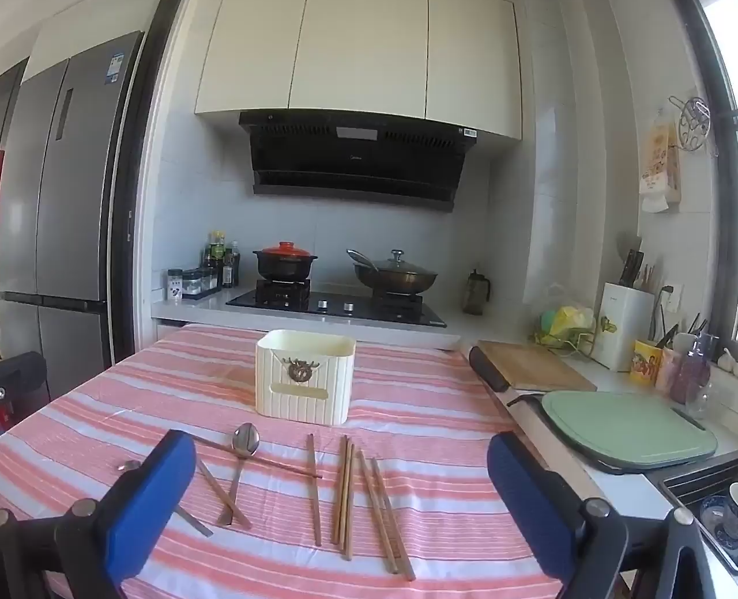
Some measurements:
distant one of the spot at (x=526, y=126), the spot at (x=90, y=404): spot at (x=526, y=126)
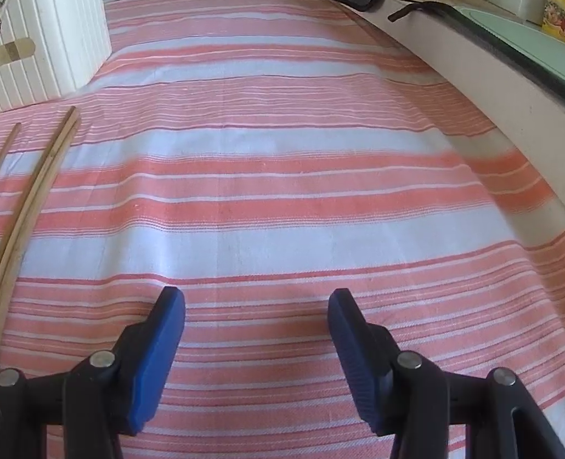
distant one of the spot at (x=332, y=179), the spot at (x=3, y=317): spot at (x=332, y=179)
